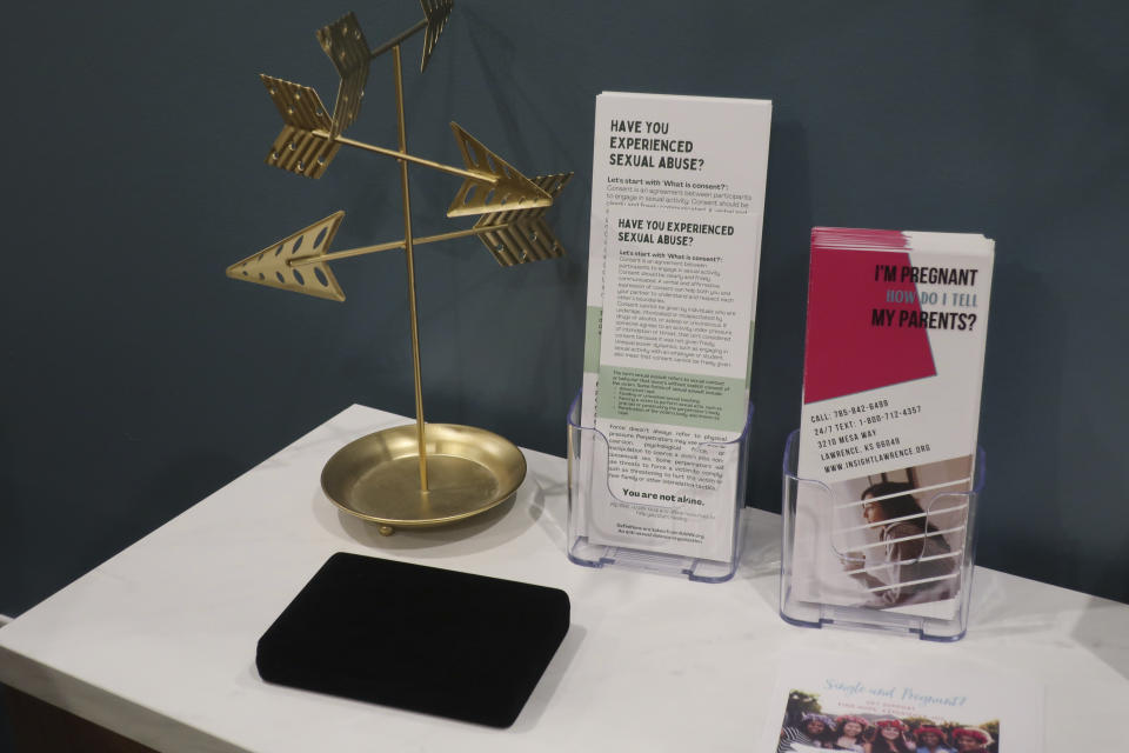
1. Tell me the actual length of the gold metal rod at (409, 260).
about 27.4 cm
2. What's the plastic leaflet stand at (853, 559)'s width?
about 11.0 cm
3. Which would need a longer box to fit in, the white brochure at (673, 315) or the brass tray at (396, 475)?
the white brochure
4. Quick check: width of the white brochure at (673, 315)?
about 9.6 cm
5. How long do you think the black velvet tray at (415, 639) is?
about 16.3 cm
